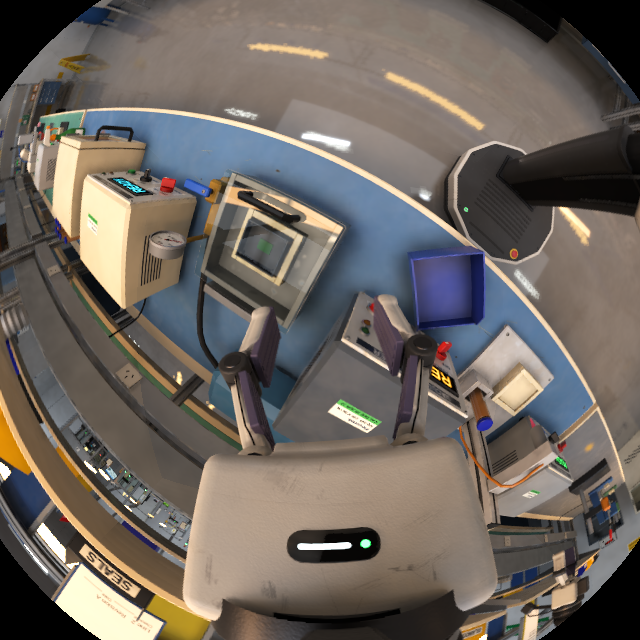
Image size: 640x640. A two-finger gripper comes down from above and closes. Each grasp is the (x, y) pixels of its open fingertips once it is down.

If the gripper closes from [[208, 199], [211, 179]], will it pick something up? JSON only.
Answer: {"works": true}

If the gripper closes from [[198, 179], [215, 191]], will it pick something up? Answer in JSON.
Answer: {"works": false, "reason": "too_narrow"}

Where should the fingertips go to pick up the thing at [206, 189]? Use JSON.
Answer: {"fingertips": [[201, 169], [212, 208]]}

